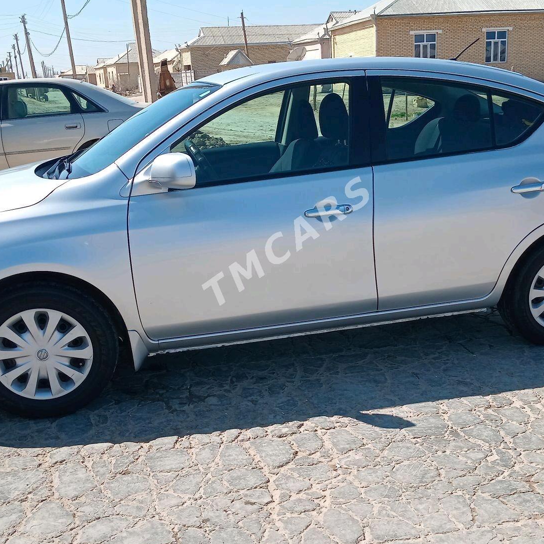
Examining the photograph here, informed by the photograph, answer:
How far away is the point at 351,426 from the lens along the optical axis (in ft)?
12.6

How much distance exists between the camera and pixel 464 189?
4.31 metres

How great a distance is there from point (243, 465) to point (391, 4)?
143 feet

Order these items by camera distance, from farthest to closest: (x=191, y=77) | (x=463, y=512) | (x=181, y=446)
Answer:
(x=191, y=77) → (x=181, y=446) → (x=463, y=512)

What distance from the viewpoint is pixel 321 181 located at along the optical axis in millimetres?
4178

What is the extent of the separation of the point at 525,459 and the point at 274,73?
2.49 m

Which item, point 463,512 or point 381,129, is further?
point 381,129

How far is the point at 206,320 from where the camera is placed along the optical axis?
4132 mm

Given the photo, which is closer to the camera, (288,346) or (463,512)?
(463,512)

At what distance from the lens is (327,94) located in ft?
14.5

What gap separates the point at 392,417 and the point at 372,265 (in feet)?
2.86

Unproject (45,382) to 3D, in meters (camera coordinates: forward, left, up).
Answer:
(4.05, 1.21, -0.59)

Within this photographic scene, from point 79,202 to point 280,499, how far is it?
1.88 metres

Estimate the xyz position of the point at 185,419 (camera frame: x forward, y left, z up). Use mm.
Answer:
(4006, 460, -788)

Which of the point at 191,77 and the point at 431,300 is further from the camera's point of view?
the point at 191,77

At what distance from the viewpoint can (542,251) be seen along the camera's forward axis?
4493 millimetres

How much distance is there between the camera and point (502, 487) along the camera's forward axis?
3.22m

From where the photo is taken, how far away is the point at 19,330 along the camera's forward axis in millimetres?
3968

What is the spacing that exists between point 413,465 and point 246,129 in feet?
7.32

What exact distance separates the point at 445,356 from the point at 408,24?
137ft

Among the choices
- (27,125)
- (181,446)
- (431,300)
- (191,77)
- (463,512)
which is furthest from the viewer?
(191,77)

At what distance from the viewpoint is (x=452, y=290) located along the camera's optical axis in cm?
443

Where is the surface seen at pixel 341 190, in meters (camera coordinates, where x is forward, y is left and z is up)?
(4.17, -0.39, 0.45)
